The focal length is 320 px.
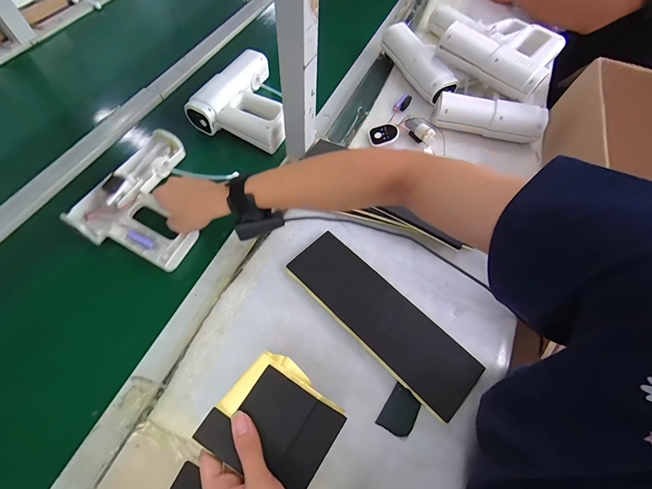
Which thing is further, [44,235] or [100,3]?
[100,3]

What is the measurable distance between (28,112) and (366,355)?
102.8 centimetres

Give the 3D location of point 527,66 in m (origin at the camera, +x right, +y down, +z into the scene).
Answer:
(0.387, -0.340, 0.602)

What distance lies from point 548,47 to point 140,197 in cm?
90.5

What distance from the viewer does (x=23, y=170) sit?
2.932 feet

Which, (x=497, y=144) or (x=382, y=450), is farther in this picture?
(x=497, y=144)

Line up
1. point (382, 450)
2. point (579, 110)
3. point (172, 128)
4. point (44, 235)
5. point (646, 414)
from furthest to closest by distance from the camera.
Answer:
point (579, 110) → point (172, 128) → point (44, 235) → point (382, 450) → point (646, 414)

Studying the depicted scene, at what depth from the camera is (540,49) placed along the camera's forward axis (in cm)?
73.4

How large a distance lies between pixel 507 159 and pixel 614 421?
1.834 ft

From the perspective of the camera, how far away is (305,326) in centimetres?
43.0

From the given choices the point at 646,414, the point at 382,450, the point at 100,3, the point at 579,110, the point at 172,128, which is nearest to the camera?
the point at 646,414

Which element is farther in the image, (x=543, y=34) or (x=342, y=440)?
(x=543, y=34)

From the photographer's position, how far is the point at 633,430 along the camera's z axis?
0.181m

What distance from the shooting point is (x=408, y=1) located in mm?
933

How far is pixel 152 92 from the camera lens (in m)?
0.685

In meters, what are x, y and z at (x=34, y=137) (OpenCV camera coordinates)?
(-0.780, -0.286, 0.870)

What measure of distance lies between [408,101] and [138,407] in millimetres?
718

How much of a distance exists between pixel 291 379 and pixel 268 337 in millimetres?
101

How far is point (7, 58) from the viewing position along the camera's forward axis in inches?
28.25

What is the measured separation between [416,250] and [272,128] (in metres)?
0.326

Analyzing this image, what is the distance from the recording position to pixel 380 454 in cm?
38.4

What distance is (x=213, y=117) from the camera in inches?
23.43

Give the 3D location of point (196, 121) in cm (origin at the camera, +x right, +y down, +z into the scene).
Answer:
(-24.9, -23.5, 61.7)
